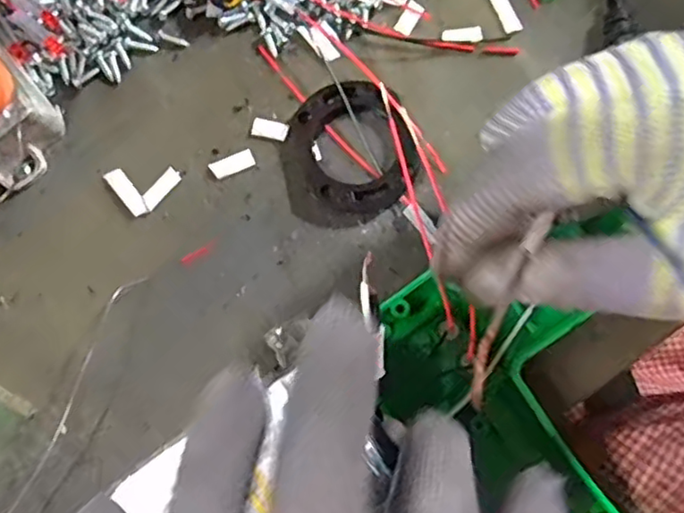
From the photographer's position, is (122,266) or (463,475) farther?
(122,266)

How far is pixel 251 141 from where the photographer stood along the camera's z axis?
27.6 cm

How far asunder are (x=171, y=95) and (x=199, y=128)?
0.067ft

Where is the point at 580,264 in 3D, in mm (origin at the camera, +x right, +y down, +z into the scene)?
(70, 2, 190)

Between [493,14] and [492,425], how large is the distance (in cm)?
17.7

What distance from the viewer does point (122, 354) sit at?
26.2cm

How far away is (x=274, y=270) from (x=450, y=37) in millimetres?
130

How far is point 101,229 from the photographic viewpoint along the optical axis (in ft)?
0.882

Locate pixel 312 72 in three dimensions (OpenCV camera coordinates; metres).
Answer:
(-0.014, -0.083, 0.279)

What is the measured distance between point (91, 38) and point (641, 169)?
23.4 centimetres

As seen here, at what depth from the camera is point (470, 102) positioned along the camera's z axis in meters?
0.276

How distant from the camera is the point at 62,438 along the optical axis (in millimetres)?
258

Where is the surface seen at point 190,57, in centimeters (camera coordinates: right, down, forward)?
(-6.9, -9.1, 28.0)

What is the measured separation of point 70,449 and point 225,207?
0.380 feet

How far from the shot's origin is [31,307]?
267mm

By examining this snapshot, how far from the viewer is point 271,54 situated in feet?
0.922

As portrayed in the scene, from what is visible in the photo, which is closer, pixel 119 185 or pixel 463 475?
pixel 463 475

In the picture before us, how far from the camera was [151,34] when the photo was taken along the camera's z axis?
10.96 inches

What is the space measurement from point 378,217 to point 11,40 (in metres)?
0.177

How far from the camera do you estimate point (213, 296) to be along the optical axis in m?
0.264
